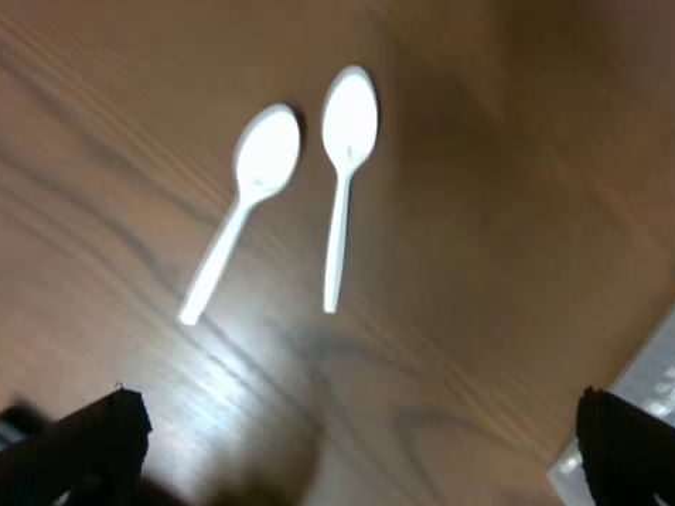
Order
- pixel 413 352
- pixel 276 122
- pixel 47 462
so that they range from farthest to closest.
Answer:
pixel 413 352 > pixel 276 122 > pixel 47 462

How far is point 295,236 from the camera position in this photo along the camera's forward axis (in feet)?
1.10

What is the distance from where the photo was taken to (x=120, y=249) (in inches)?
13.35

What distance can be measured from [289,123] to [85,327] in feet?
0.69

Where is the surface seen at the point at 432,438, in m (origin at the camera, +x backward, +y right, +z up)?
(-0.349, 0.073, -0.143)

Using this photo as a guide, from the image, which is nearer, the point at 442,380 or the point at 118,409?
the point at 118,409

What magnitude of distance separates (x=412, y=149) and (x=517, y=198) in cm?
8.6

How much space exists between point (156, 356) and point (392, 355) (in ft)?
0.58

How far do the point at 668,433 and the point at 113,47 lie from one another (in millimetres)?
374

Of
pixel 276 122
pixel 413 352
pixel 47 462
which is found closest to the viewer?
pixel 47 462

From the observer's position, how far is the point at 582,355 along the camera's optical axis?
0.34m

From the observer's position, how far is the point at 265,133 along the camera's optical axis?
32.0cm

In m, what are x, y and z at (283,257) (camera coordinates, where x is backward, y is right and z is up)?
(-0.338, -0.039, -0.004)

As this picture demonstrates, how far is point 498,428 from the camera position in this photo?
0.35 metres

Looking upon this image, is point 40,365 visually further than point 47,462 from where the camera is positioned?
Yes

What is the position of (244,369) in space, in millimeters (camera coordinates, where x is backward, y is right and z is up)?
(-346, -69, -87)

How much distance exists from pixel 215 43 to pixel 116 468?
1.005ft

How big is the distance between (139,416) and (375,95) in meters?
0.28

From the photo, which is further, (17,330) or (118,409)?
(17,330)

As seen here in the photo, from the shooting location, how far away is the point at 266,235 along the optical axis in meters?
0.34

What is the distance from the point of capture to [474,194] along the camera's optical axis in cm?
33.3

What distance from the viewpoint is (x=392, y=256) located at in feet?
1.11

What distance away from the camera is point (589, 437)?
3.42 inches
